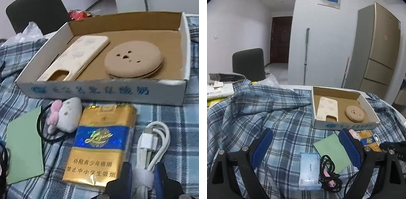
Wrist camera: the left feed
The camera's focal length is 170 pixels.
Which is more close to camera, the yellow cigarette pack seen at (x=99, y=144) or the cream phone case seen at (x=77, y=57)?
yellow cigarette pack

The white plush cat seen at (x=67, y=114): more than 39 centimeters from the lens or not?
No

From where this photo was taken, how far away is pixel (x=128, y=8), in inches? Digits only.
47.9

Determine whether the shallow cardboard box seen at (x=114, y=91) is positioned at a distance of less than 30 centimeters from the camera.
Yes

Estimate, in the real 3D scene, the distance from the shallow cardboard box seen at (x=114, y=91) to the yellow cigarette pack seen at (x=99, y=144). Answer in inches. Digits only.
2.4

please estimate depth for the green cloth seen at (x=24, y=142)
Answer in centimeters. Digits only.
19.3

